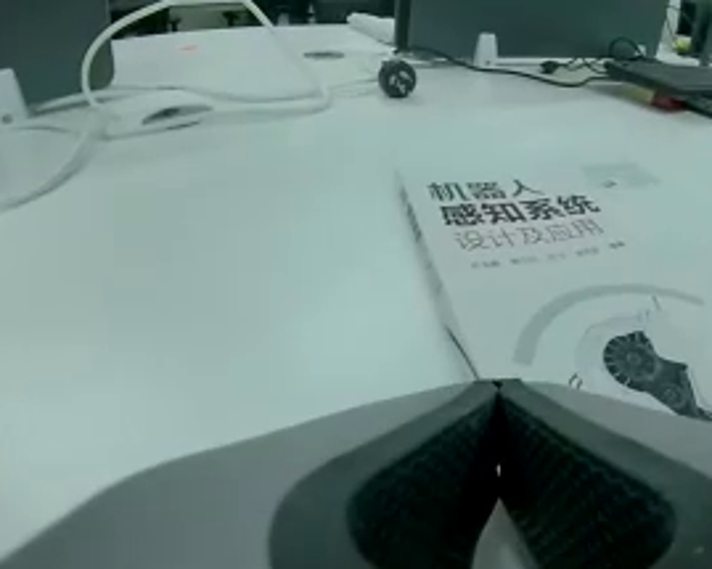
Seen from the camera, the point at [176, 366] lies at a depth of 15.5 centimetres.
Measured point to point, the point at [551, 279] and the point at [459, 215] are 6.2 centimetres apart.
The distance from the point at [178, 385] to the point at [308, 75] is 43.9 centimetres.
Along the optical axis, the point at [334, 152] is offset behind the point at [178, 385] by 14.7 centimetres.
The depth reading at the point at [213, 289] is 18.6 centimetres.
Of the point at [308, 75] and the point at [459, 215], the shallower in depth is the point at [459, 215].
